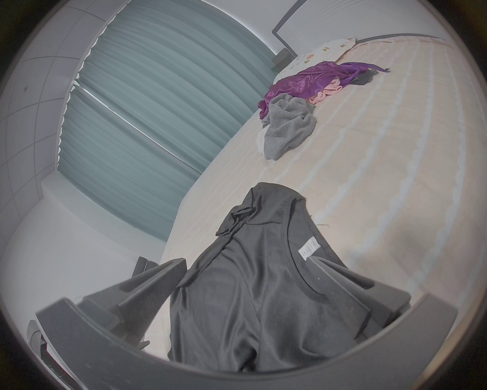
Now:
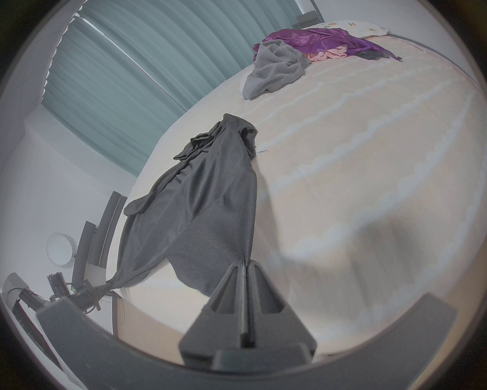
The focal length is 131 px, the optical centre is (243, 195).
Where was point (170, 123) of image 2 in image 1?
[187, 186]
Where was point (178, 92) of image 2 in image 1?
[189, 156]
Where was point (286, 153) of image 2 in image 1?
[348, 220]
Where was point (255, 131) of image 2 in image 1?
[303, 198]
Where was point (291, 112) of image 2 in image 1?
[330, 170]
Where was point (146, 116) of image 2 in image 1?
[163, 183]
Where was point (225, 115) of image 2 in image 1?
[260, 184]
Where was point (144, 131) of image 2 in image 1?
[163, 196]
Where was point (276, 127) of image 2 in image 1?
[323, 190]
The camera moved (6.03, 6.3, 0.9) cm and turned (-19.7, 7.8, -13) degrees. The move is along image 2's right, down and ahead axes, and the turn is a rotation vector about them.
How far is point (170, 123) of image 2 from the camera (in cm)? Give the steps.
Same point in image 1: (187, 186)
Lens distortion: too large to triangulate
Depth: about 142.4 cm
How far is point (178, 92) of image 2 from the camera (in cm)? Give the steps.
Same point in image 1: (189, 156)
Lens distortion: too large to triangulate
Depth: about 113.7 cm
